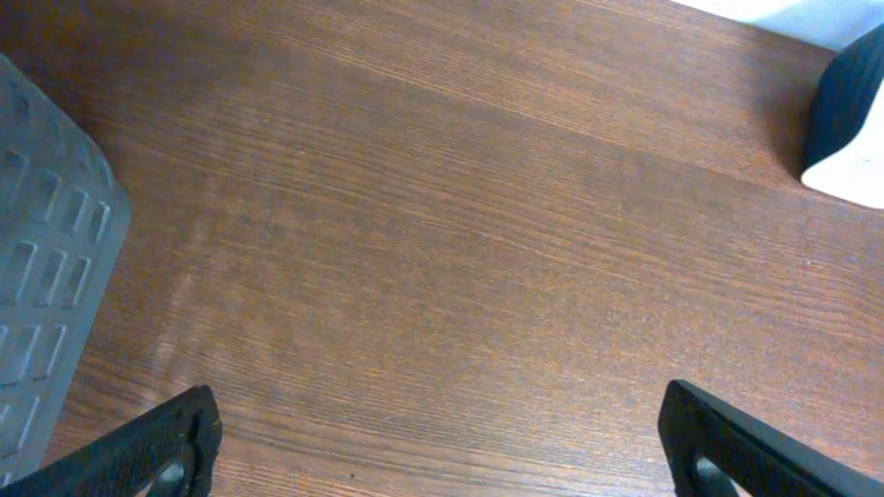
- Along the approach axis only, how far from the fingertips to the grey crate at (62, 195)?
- 13.1 centimetres
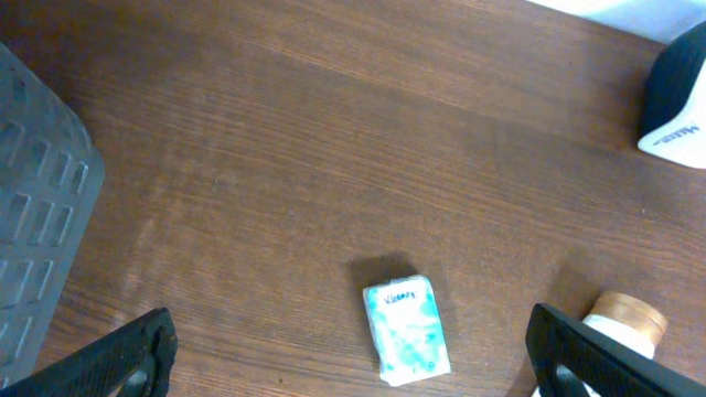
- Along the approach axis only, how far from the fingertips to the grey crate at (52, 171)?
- 13.1 centimetres
